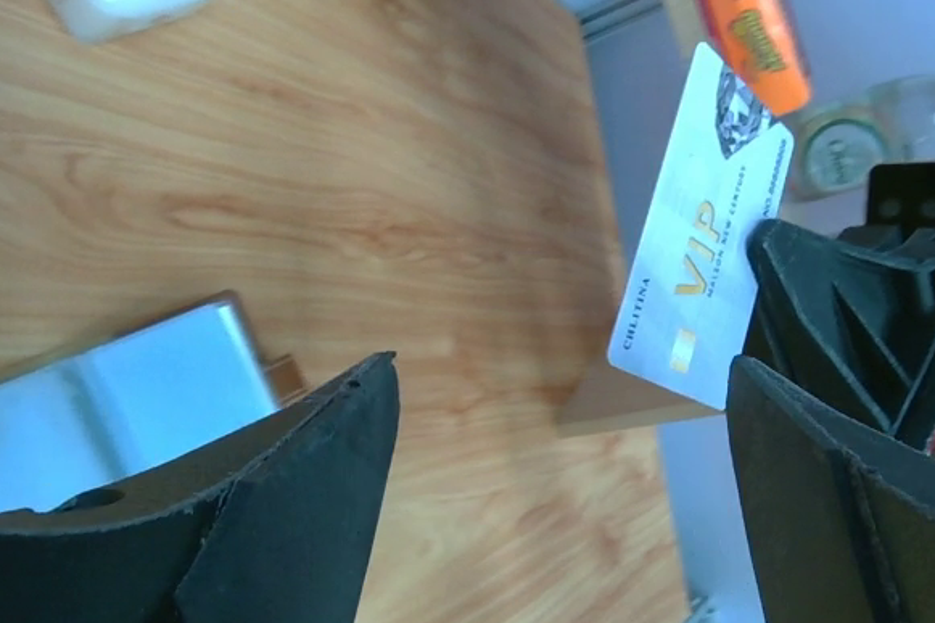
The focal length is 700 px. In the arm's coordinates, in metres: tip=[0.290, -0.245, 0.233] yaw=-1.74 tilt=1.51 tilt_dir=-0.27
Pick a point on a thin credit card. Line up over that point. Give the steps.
Thin credit card: pixel (679, 335)
Where the gripper would land: (21, 501)
Offset right in the image ~ 0.032 m
Offset up in the image ~ 0.019 m
Image right, in the arm's axes = (cos(yaw), sin(yaw)) = (cos(-1.74), sin(-1.74)) = (-0.168, -0.986)
Image up, in the arm's axes = (-sin(yaw), cos(yaw)) = (0.986, -0.168)
Move = offset right * image right + offset up * image up = 0.032 * (-0.168, -0.986) + 0.019 * (0.986, -0.168) = (0.013, -0.035) m
Goal = tip + move = (0.290, -0.245) + (0.013, -0.035) = (0.303, -0.280) m
Distance to move = sqrt(0.013**2 + (-0.035)**2) = 0.037 m
Lined up before the move (within 0.02 m)? 0.037 >= 0.02, so no
